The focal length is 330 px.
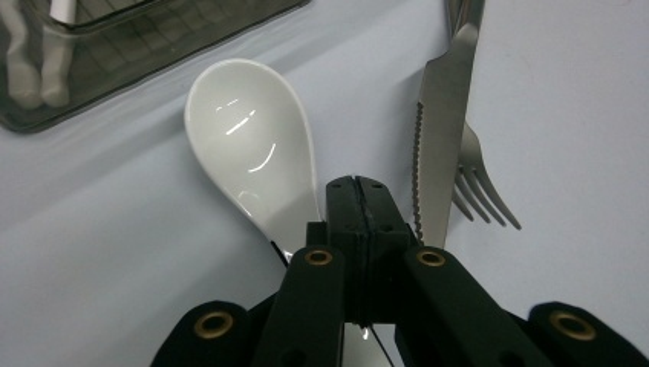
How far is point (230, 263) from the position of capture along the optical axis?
0.113 metres

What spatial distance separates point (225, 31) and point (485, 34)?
0.135 m

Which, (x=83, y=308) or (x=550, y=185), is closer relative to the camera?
(x=83, y=308)

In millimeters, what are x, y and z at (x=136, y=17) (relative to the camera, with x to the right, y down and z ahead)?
(-68, -60, 119)

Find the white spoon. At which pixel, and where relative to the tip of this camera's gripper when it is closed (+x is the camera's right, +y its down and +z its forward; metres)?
(251,141), offset (-0.038, -0.024, 0.016)

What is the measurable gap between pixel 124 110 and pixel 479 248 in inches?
5.94

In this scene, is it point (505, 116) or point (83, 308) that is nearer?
point (83, 308)

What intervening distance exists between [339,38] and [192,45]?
0.069 m

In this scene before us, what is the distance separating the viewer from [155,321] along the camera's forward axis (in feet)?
0.339

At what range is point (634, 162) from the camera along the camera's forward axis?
15.3 cm

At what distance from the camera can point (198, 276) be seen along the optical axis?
4.35 inches

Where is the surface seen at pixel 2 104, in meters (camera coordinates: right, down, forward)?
(-0.108, -0.027, 0.111)

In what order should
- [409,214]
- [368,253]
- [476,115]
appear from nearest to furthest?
1. [368,253]
2. [409,214]
3. [476,115]

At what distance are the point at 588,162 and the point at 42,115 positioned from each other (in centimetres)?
22.7

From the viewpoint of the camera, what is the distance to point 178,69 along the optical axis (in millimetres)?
145

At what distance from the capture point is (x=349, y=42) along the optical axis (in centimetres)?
16.4

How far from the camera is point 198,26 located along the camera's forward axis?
0.139m

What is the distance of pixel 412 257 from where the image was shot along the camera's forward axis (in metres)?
0.070
